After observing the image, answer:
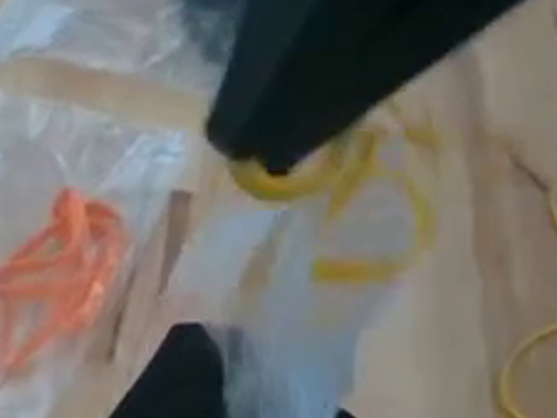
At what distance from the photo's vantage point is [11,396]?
0.273 meters

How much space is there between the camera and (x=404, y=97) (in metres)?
0.423

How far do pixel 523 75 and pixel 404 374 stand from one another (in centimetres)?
20.7

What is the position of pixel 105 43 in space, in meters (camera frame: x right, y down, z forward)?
(-0.093, -0.089, 0.422)

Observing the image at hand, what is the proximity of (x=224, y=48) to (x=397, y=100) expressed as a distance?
0.092 metres

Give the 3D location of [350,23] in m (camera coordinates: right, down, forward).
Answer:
(0.009, -0.024, 0.107)

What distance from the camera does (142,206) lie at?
0.345 meters

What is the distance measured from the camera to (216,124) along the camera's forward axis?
0.114 meters

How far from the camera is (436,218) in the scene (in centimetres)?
36.3

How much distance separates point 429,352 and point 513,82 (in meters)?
0.184

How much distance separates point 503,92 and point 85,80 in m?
0.212

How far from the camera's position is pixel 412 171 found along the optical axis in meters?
0.383

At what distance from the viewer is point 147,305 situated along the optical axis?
12.25 inches

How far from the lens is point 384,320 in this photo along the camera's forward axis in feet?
1.049

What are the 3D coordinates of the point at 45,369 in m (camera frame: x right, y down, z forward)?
(-0.085, 0.059, 0.283)

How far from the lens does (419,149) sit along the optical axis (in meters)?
0.395
